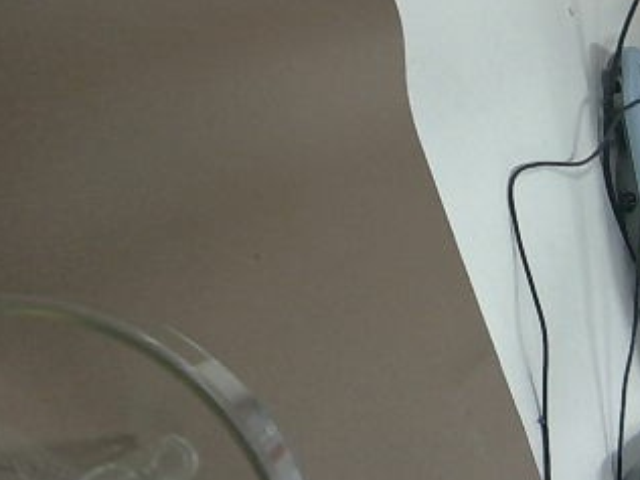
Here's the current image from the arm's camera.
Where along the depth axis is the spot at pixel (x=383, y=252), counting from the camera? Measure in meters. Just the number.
0.361
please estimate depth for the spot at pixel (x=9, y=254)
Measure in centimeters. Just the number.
24.6
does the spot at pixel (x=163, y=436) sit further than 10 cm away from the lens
Yes
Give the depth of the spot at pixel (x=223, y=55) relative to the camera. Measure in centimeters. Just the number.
32.0
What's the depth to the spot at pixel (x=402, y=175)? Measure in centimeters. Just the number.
38.1
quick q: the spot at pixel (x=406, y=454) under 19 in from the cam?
Yes
